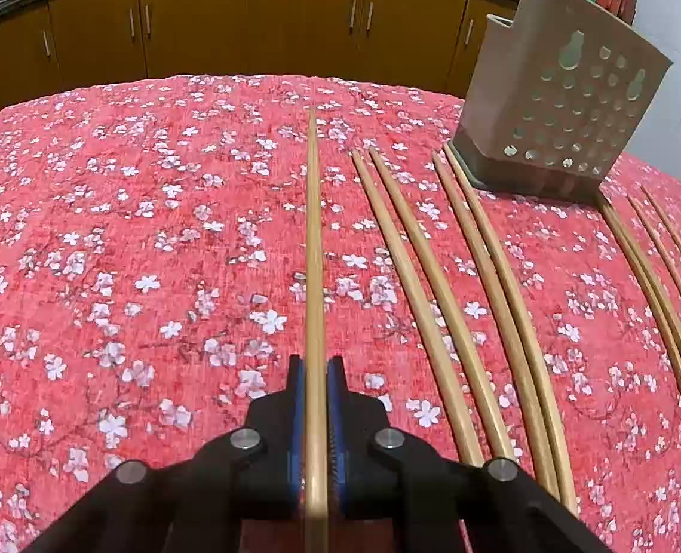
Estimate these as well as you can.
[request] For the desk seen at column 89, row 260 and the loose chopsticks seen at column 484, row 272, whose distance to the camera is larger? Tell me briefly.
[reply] Looks like the loose chopsticks.
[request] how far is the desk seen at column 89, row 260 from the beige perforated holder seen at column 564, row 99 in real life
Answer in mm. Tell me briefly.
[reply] Around 272 mm, point to point.
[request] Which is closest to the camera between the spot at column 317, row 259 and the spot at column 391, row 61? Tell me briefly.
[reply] Looks like the spot at column 317, row 259.
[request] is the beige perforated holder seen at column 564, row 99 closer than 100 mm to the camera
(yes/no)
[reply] no
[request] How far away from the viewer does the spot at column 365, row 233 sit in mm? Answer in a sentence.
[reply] I'd say 178 mm.
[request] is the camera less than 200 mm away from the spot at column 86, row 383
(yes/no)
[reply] yes
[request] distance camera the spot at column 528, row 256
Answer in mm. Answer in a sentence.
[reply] I'd estimate 187 mm.
